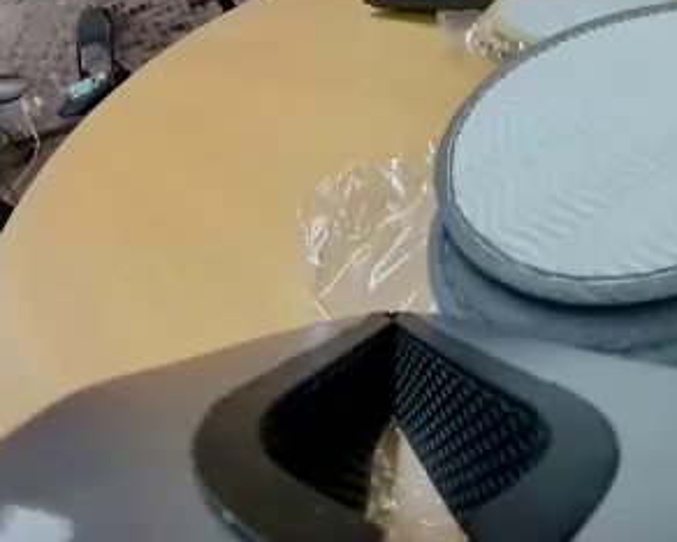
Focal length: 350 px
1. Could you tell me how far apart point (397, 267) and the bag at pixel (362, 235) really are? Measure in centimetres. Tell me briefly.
Somewhere around 2.4 centimetres.
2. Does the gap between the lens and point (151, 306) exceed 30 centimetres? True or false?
False.
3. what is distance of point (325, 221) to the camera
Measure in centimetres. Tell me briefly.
I'd say 16.6 centimetres.
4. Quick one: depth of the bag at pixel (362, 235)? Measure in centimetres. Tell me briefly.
Approximately 15.5 centimetres.
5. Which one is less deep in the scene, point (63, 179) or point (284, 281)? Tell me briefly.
point (284, 281)
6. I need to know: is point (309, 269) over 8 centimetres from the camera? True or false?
True.
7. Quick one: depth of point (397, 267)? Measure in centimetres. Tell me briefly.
Somewhere near 14.2 centimetres.
